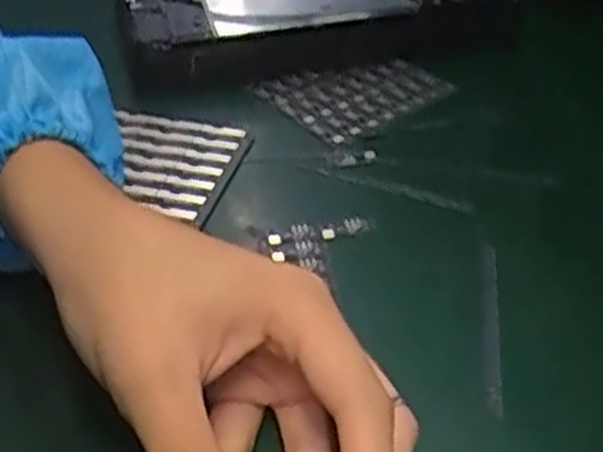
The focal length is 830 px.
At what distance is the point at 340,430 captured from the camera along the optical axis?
0.796 feet

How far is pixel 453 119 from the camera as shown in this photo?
0.495m

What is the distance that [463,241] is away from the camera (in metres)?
0.387

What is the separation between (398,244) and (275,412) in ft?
0.526

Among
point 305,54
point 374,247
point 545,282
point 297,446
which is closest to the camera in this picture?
point 297,446

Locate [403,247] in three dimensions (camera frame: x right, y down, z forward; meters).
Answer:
(0.052, 0.011, 0.426)

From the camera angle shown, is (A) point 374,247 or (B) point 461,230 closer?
(B) point 461,230

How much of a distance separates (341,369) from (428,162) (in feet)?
0.812

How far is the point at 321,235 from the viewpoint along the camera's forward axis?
0.394 m

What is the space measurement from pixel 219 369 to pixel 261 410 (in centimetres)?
2.2

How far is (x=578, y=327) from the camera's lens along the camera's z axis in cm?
57.7

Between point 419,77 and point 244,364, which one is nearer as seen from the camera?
point 244,364

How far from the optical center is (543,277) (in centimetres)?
57.5

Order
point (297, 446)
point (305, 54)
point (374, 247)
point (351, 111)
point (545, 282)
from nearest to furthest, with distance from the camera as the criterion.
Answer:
point (297, 446) < point (374, 247) < point (351, 111) < point (545, 282) < point (305, 54)

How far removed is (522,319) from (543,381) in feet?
0.240

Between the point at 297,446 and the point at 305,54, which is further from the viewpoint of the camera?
the point at 305,54

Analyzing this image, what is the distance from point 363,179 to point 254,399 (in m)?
0.166

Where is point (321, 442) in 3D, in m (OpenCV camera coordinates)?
(0.007, 0.073, 0.281)

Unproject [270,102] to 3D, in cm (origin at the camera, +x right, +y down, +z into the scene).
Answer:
(-1.9, -7.5, 50.6)

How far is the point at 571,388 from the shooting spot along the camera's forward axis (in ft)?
2.040

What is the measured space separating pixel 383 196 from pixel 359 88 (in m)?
0.127

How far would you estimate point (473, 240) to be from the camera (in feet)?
1.256

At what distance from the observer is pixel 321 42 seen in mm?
641
